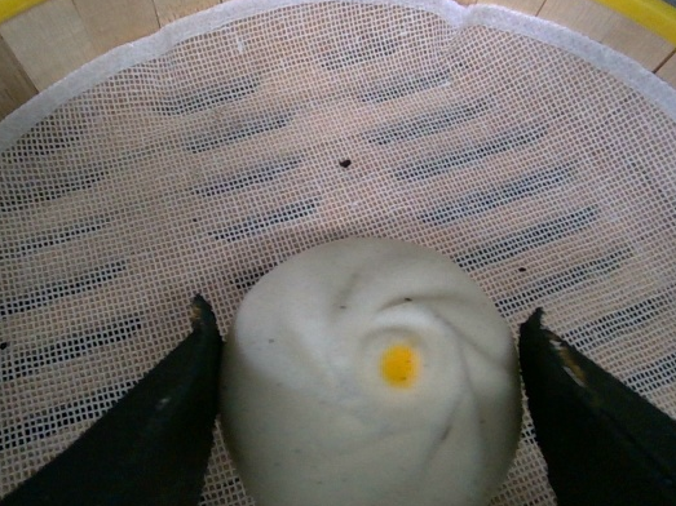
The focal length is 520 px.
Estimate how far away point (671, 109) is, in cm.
12.8
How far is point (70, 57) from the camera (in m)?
0.12
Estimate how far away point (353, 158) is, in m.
0.14
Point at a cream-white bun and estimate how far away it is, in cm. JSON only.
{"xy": [366, 385], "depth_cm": 7.6}
